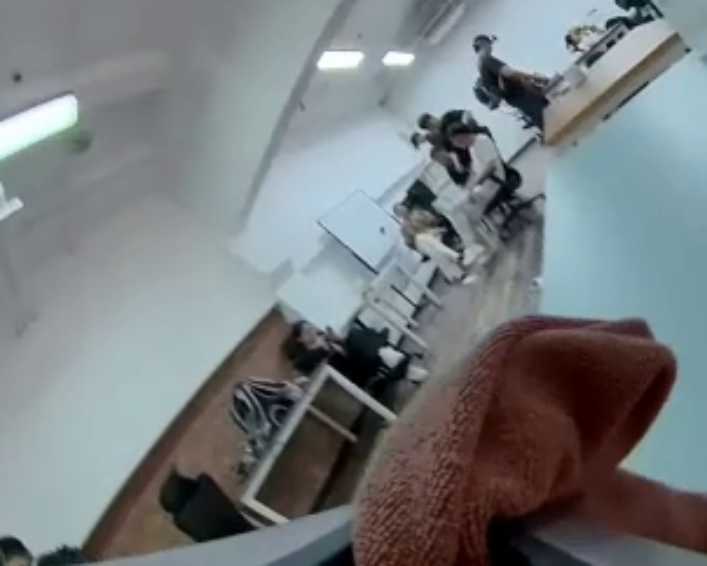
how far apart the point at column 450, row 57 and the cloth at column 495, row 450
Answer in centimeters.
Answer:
about 661.7 cm
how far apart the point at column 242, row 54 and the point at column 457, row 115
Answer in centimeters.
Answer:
about 212.9 cm
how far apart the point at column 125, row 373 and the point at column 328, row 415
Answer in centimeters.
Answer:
about 175.3 cm
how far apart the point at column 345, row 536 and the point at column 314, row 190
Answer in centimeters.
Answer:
about 479.7 cm
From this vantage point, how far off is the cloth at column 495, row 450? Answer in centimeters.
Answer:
about 7.1 cm
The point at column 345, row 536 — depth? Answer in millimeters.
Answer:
about 68 mm
